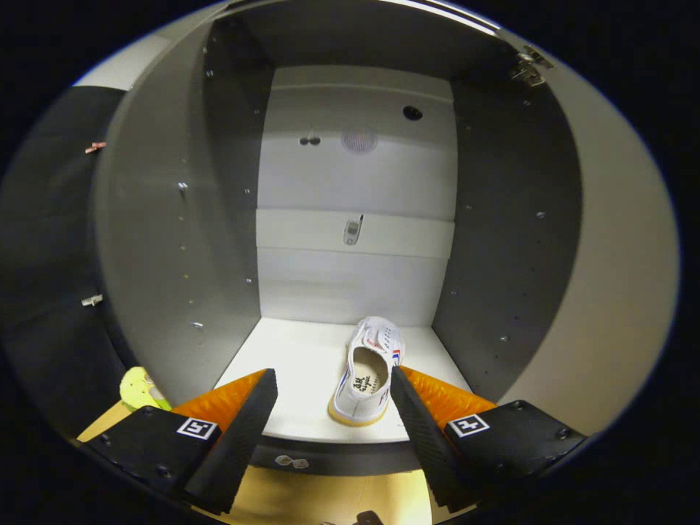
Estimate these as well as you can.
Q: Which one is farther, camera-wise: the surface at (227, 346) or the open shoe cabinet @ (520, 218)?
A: The surface at (227, 346) is further away.
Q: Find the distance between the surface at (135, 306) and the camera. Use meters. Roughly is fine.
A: The camera is 0.12 meters from the surface at (135, 306).
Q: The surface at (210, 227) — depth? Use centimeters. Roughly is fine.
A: The camera is 24 centimeters from the surface at (210, 227).
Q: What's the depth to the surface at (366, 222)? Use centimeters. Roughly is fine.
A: The camera is 39 centimeters from the surface at (366, 222).
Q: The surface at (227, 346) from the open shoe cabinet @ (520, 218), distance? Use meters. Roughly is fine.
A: Roughly 0.41 meters.
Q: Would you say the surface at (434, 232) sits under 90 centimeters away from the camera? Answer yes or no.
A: Yes.
